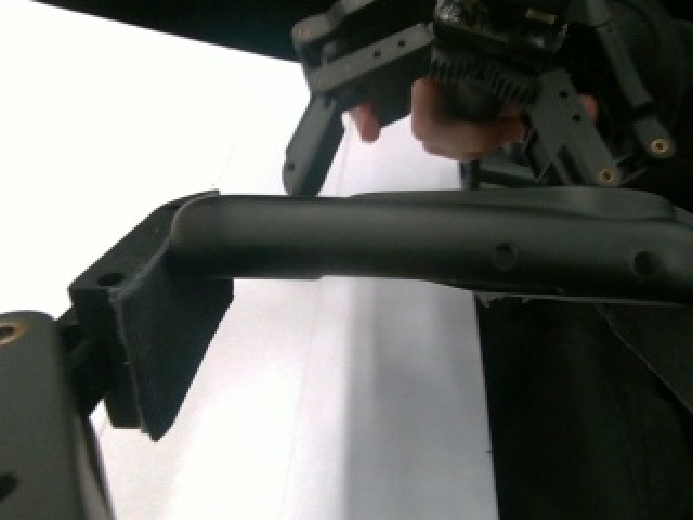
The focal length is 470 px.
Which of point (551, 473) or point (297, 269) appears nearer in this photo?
point (297, 269)

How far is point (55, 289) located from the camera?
28.6cm

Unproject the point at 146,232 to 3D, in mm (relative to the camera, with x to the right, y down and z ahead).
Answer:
(-36, -5, 87)

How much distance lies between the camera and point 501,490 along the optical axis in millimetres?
244

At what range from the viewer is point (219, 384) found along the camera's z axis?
261mm

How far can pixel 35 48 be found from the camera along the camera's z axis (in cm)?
45.2

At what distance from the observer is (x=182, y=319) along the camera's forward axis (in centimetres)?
8.9

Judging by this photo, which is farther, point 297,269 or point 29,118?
point 29,118

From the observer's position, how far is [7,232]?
1.013ft

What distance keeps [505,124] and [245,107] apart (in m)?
0.306

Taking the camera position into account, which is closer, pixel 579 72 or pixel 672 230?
pixel 672 230

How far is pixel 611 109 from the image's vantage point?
174mm

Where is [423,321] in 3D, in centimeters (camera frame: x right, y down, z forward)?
(5.2, 4.1, 31.3)

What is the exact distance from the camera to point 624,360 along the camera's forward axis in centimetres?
29.0

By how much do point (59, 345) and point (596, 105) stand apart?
19.1cm

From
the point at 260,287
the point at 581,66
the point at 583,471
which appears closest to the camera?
the point at 581,66

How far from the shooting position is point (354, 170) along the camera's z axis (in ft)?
1.355

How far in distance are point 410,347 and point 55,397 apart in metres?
0.253

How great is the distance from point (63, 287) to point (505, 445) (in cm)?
27.4

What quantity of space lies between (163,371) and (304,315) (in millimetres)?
218

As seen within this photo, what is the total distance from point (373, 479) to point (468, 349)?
10.7cm

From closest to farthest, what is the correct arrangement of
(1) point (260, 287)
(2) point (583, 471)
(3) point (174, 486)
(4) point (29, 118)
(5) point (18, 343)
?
(5) point (18, 343)
(3) point (174, 486)
(2) point (583, 471)
(1) point (260, 287)
(4) point (29, 118)

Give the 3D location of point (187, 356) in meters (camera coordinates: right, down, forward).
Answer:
(-0.030, 0.018, 0.091)
